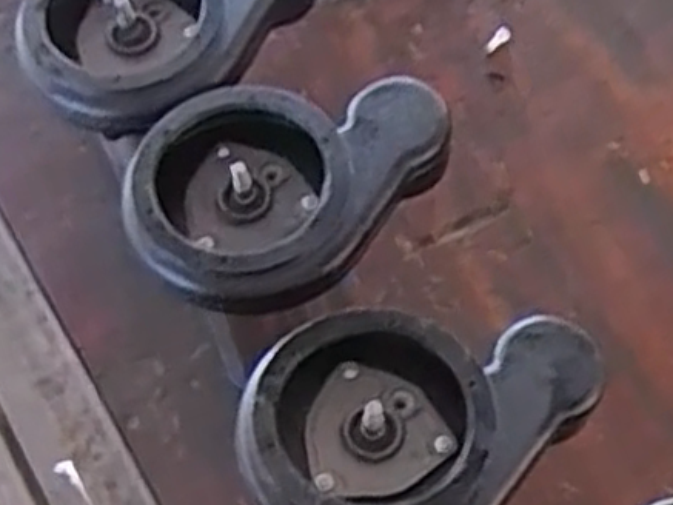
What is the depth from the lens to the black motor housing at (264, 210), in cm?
53.4
